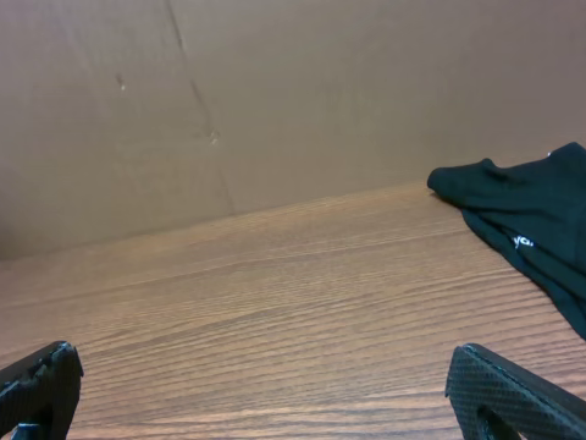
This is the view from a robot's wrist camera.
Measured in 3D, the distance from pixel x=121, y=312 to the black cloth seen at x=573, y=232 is 48.4 centimetres.
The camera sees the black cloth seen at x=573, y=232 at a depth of 38.9 centimetres.
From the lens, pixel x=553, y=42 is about 53.8 centimetres away.
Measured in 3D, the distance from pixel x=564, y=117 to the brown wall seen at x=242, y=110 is 46.0 centimetres.
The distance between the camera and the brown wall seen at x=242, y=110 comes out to 56.7 centimetres.
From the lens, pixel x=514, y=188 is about 49.1 centimetres away.
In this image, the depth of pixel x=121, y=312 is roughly 46.1 centimetres.
